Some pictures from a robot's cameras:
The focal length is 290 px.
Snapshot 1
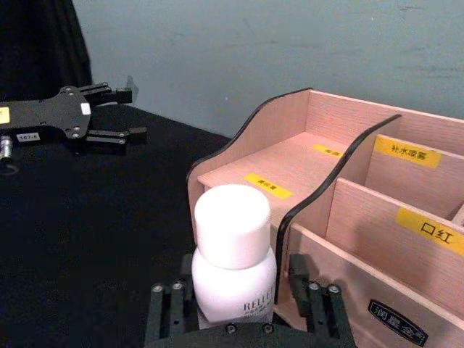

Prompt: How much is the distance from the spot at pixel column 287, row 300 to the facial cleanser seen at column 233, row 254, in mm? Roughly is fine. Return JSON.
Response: {"estimate_mm": 141}

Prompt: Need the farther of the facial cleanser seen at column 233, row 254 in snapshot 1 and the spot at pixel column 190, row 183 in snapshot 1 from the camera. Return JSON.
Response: {"estimate": "spot at pixel column 190, row 183 in snapshot 1"}

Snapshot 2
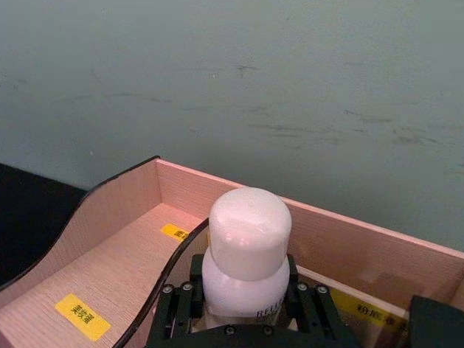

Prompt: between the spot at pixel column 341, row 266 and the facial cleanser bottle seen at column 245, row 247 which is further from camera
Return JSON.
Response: {"estimate": "spot at pixel column 341, row 266"}

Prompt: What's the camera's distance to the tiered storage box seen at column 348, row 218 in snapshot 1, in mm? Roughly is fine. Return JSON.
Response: {"estimate_mm": 227}

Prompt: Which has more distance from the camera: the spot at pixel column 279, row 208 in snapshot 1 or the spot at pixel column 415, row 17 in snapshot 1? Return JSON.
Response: {"estimate": "spot at pixel column 415, row 17 in snapshot 1"}

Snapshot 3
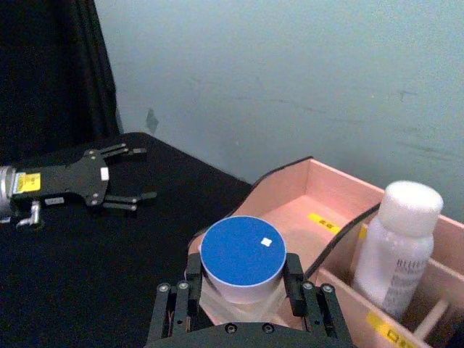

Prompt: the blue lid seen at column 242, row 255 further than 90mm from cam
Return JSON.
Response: {"estimate": true}

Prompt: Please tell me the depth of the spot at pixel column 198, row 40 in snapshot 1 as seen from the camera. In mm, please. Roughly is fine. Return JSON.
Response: {"estimate_mm": 528}

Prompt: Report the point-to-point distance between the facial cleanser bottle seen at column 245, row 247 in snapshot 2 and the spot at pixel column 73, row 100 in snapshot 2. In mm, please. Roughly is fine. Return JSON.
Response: {"estimate_mm": 424}

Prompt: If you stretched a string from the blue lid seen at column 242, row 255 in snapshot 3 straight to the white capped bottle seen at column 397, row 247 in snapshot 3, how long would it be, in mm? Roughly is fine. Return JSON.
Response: {"estimate_mm": 119}

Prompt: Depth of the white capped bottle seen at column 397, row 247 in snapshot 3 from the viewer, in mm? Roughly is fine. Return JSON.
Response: {"estimate_mm": 196}

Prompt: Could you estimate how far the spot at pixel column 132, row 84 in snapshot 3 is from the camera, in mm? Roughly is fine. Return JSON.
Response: {"estimate_mm": 802}

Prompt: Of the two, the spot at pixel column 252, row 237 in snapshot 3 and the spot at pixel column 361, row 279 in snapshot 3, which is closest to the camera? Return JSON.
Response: {"estimate": "spot at pixel column 252, row 237 in snapshot 3"}

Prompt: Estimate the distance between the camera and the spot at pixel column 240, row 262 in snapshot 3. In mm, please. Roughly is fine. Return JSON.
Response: {"estimate_mm": 148}

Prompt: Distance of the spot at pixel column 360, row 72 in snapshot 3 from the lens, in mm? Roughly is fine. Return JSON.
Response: {"estimate_mm": 354}

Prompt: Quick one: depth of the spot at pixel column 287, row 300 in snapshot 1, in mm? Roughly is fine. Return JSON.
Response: {"estimate_mm": 236}

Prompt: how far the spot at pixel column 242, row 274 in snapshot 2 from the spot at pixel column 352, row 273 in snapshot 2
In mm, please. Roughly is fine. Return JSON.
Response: {"estimate_mm": 138}

